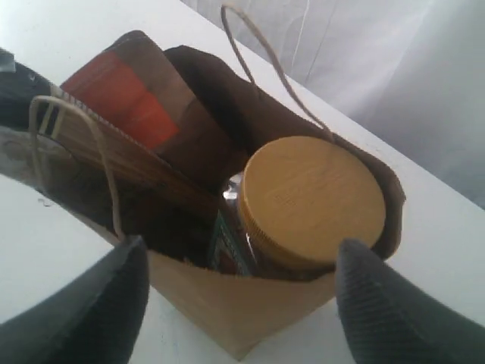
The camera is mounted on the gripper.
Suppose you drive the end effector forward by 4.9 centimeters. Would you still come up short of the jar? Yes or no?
yes
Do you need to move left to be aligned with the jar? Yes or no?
no
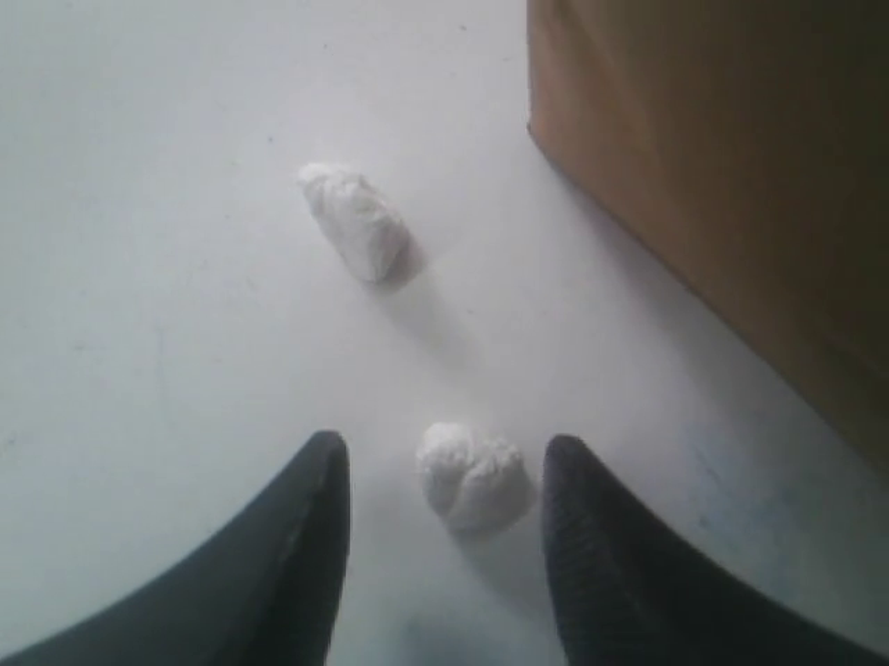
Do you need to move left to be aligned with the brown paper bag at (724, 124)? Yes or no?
no
